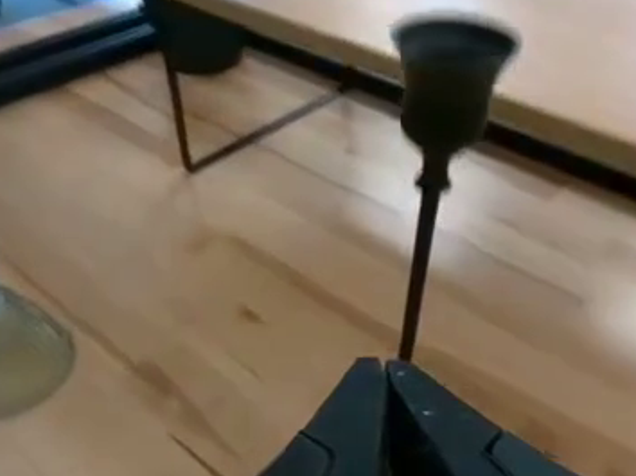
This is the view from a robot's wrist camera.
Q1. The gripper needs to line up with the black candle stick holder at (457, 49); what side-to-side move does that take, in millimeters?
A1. It comes to 18 millimeters to the right.

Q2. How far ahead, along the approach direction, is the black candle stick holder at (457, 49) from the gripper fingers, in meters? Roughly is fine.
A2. 0.06 meters in the pointing direction.

